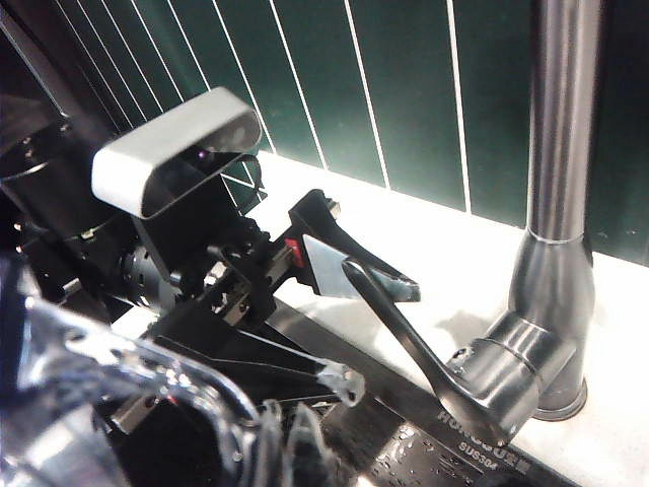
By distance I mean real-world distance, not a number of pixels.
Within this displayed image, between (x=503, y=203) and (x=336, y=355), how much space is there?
0.168m

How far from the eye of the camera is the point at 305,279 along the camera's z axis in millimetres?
263

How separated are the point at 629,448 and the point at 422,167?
0.221m

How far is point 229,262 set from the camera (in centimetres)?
22.7

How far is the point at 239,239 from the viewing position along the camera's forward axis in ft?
0.816

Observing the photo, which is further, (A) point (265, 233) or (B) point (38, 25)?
(B) point (38, 25)

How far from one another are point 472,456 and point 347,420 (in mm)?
84

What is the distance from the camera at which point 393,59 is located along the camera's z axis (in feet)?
1.003

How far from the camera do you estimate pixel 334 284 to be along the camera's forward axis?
9.71 inches

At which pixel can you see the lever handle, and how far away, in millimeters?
[406,336], 220 millimeters

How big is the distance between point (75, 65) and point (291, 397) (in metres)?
0.772

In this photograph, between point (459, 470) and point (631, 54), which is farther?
point (459, 470)

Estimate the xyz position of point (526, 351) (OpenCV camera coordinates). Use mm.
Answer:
(95, 53, 224)

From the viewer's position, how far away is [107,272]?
258mm

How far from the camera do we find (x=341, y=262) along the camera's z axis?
0.752ft

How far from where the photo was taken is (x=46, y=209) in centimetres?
23.1

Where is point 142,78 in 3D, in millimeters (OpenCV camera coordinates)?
(-248, -216, 611)

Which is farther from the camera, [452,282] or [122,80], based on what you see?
[122,80]
